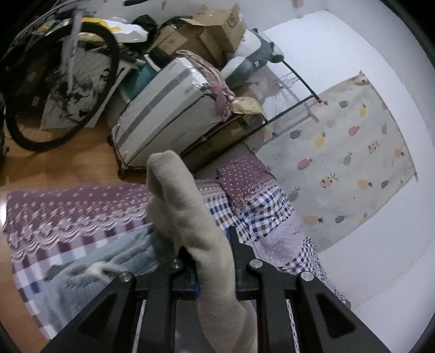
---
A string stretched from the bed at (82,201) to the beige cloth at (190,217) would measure 309 mm.
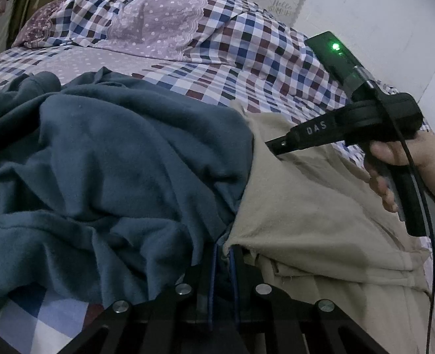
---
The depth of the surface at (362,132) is 137 mm.
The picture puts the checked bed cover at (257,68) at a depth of 490 mm.
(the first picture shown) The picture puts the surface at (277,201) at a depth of 913 mm.
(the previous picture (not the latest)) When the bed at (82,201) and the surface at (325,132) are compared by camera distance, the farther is the surface at (325,132).
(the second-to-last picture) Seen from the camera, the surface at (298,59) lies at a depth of 1093 mm.
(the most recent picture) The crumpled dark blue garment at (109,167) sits 95 mm from the camera.
